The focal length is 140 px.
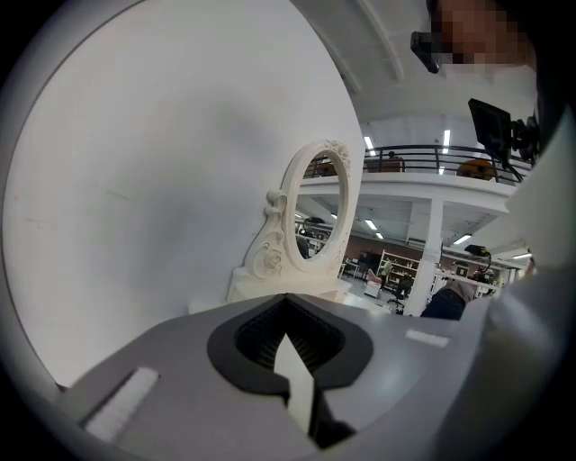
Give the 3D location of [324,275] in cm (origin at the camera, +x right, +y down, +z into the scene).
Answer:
(23.8, 27.7, 77.4)

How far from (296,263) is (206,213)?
39.1 cm

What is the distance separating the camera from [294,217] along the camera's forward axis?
1.661ft

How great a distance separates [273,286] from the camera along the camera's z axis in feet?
1.553

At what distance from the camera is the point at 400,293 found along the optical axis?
3.648 metres

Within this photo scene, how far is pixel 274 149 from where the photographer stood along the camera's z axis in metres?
0.453

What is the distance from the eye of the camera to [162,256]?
0.283m

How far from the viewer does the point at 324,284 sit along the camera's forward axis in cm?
69.1

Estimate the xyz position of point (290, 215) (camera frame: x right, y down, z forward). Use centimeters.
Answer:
(2.0, -4.7, 48.8)

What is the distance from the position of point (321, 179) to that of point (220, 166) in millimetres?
3689

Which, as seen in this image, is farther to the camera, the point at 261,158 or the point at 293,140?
the point at 293,140

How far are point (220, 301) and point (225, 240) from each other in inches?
8.44

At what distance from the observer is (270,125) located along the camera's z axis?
0.419m

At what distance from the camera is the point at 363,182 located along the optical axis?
2740 millimetres

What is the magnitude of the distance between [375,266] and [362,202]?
3.333 meters

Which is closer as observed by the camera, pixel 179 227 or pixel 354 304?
pixel 179 227

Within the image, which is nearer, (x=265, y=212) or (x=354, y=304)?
(x=265, y=212)
